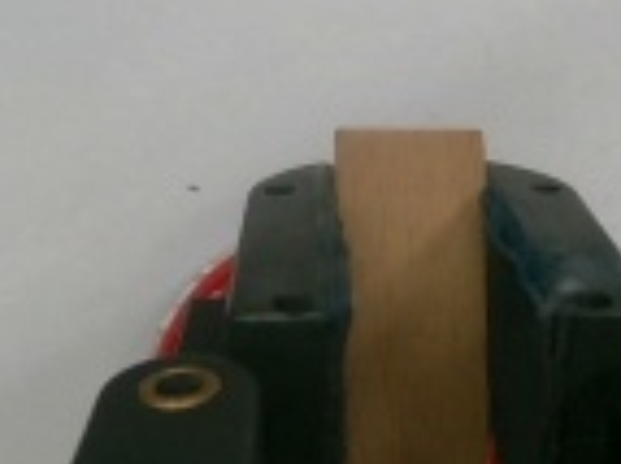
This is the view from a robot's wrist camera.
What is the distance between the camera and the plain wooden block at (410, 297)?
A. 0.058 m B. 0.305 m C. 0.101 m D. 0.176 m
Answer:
C
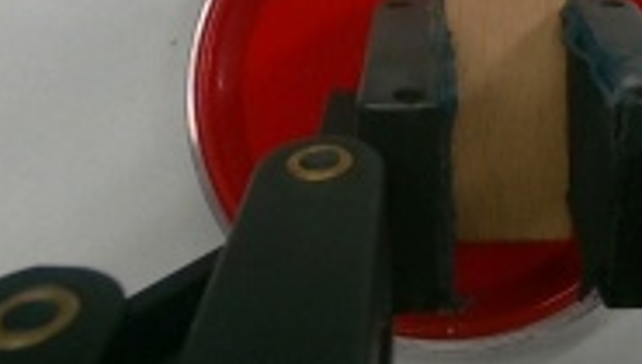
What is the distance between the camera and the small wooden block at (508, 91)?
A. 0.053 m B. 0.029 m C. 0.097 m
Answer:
C
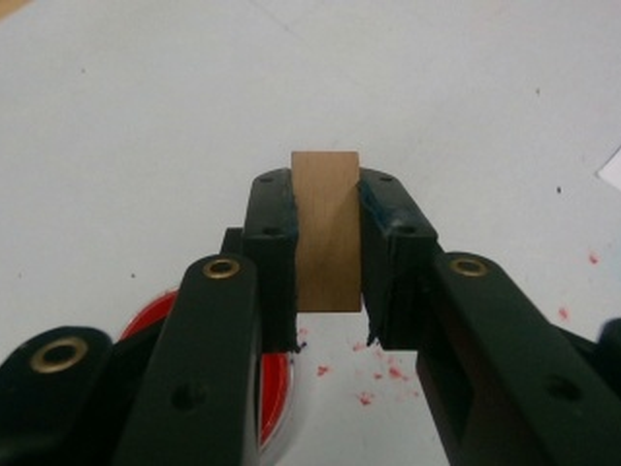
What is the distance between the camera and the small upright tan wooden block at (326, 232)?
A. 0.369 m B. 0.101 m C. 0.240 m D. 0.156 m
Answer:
B
